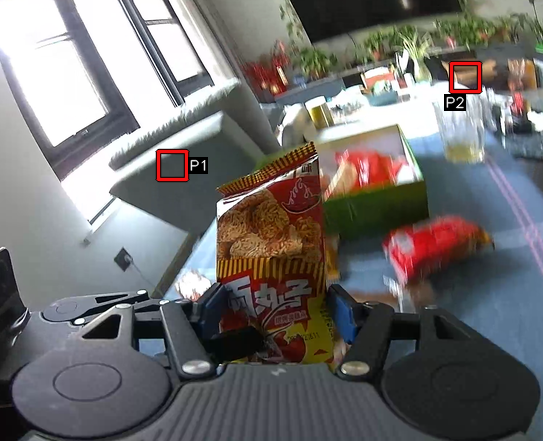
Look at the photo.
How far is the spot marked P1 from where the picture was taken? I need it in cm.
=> 74.1
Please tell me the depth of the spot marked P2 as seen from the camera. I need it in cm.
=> 149.0
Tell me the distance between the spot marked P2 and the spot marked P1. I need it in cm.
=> 217.9
